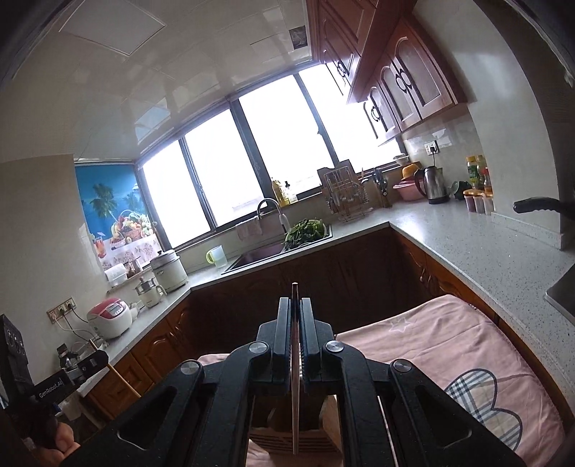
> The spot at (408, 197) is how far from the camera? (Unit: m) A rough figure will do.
About 1.40 m from the camera.
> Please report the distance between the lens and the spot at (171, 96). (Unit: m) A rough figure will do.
It's roughly 1.29 m from the lens.
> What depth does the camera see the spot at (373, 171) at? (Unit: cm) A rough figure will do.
It's about 150 cm away.
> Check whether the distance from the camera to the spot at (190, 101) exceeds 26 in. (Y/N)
Y
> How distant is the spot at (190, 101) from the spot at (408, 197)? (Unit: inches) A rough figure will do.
Approximately 79 in.
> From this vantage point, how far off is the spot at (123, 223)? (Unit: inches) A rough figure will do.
It's 67 in away.
